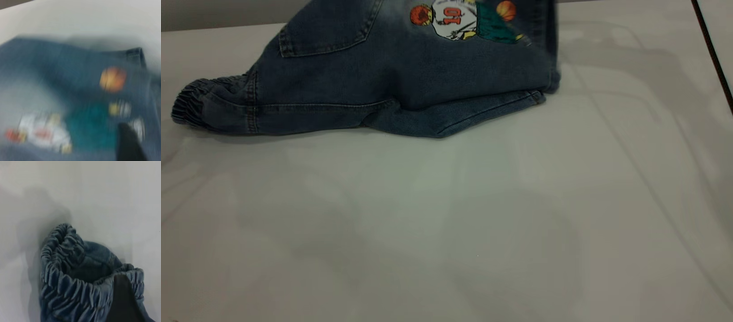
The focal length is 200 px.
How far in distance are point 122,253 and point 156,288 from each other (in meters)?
0.167

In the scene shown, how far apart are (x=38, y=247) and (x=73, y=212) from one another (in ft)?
0.185

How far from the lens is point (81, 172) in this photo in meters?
0.237

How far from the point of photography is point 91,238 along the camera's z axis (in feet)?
0.897

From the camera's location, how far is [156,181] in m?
0.337

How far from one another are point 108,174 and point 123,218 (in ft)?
0.233

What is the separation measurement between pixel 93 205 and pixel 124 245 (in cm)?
9.7

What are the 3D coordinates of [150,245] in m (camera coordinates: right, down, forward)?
(0.129, 0.007, 0.376)

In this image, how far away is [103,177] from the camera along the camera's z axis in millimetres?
259

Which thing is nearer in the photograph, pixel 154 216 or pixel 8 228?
pixel 8 228

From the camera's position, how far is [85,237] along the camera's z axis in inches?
10.54

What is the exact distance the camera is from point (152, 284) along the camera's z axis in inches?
16.49

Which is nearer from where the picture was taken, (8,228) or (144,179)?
(8,228)

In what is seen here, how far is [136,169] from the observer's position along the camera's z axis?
0.972 feet

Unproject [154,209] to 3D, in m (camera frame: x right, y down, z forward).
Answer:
(0.128, -0.055, 0.354)

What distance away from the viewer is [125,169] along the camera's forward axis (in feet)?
0.925

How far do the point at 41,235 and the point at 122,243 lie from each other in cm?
14.0

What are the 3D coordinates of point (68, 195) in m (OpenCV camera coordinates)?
(-0.014, -0.052, 0.233)

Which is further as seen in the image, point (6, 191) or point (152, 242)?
point (152, 242)

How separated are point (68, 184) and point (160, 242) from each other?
24.8 cm

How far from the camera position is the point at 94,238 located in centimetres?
27.6
